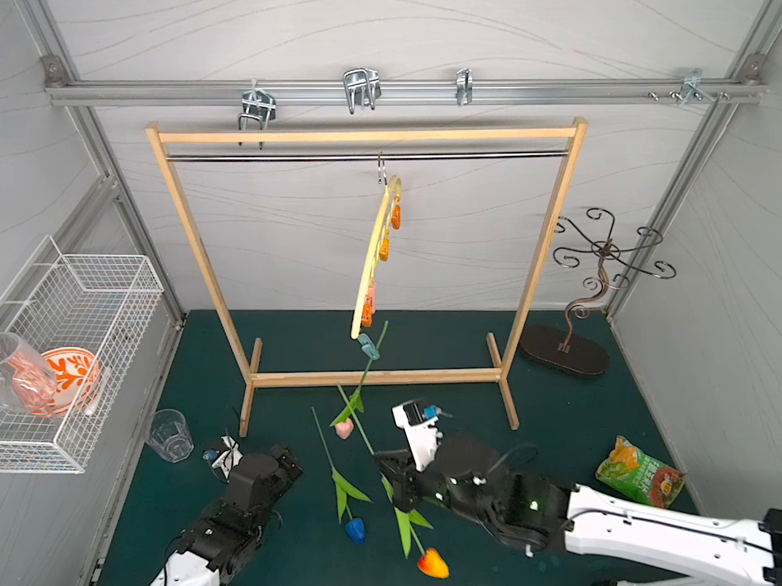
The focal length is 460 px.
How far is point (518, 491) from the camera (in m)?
0.55
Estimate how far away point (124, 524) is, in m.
0.88
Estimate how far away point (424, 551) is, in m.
0.68
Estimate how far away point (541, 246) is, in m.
0.79
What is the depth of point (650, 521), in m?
0.48
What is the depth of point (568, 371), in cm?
111.3
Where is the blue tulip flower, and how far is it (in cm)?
(357, 529), 83.9 cm
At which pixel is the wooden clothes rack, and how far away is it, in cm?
(498, 376), 108.2 cm
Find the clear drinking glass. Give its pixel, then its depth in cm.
(170, 437), 98.8 cm
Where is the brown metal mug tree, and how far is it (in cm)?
(543, 345), 114.5 cm
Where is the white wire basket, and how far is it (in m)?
(86, 317), 0.789 m
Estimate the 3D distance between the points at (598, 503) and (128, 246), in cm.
107.4
